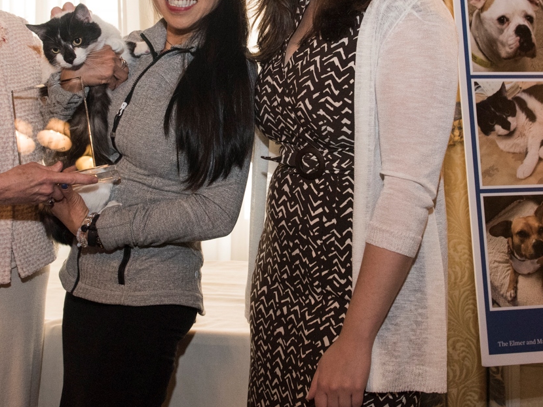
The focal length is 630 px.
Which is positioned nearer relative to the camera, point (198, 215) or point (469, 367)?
point (198, 215)

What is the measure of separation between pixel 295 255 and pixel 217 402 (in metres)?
0.86

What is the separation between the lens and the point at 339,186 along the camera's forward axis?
4.20ft

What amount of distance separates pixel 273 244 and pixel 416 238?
40 cm

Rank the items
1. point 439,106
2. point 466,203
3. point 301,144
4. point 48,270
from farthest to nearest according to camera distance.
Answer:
point 466,203, point 48,270, point 301,144, point 439,106

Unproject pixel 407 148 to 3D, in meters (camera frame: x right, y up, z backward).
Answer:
(0.24, 0.10, -1.12)

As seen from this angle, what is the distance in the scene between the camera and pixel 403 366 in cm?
122

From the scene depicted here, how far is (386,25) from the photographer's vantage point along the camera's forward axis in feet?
3.84

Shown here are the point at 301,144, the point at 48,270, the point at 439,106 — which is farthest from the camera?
the point at 48,270

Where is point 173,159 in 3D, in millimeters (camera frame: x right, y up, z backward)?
(-225, 104, -1466)

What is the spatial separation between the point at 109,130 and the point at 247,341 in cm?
83

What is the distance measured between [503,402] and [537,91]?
3.86 feet

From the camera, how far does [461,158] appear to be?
2.28 metres

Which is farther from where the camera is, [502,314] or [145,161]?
[502,314]

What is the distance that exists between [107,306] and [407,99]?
0.83 metres

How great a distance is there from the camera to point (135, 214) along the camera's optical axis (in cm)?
141

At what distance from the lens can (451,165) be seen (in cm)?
227

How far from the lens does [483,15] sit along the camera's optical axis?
180 centimetres

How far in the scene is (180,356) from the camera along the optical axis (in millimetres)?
2034

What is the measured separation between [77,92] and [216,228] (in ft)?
1.45

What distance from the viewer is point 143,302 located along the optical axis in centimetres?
145

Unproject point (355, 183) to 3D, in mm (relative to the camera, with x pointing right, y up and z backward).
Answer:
(162, 39, -1208)
